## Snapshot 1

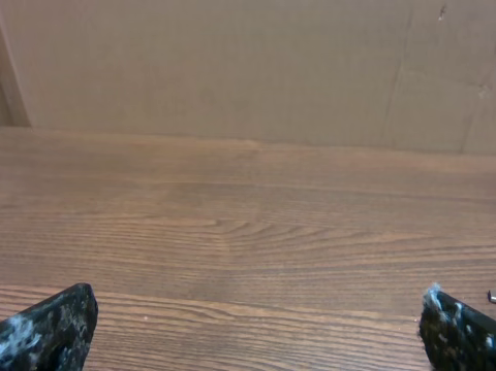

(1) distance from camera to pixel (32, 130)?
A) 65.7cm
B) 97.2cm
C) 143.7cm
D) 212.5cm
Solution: A
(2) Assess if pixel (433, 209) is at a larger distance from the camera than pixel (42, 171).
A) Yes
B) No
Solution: B
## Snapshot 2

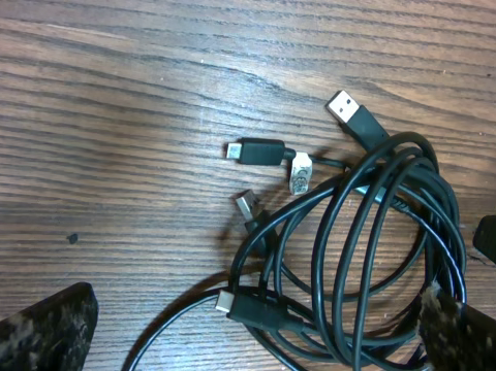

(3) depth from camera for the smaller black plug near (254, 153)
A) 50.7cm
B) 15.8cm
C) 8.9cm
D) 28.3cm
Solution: B
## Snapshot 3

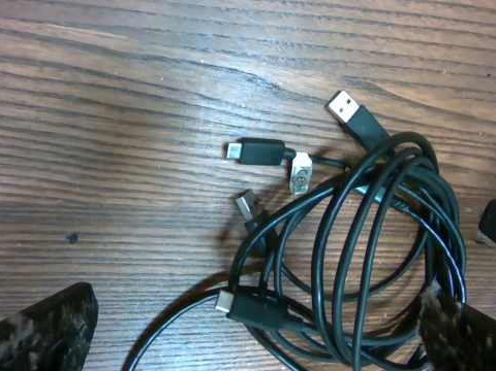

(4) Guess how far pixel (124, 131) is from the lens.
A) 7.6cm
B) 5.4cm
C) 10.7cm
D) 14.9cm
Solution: D
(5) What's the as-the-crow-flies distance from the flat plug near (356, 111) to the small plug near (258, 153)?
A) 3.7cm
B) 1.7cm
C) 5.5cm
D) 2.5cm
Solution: C
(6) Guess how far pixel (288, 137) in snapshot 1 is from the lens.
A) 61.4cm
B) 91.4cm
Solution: A
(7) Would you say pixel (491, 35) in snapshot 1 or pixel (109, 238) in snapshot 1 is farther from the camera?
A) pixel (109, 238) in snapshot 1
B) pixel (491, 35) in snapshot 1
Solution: B
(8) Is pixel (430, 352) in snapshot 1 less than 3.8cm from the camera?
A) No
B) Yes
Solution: A
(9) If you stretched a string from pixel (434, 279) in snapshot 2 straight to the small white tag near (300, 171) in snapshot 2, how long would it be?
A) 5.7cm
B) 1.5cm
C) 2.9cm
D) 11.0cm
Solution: D
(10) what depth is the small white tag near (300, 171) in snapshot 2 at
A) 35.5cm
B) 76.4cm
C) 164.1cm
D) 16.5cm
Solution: D
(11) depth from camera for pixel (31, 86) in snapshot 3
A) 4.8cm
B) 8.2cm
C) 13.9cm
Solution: C
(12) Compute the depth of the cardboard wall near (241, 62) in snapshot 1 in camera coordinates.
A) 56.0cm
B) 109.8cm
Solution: A
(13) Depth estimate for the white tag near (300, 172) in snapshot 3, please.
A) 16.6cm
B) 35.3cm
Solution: A
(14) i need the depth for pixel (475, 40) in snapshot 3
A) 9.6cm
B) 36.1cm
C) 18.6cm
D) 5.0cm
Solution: C
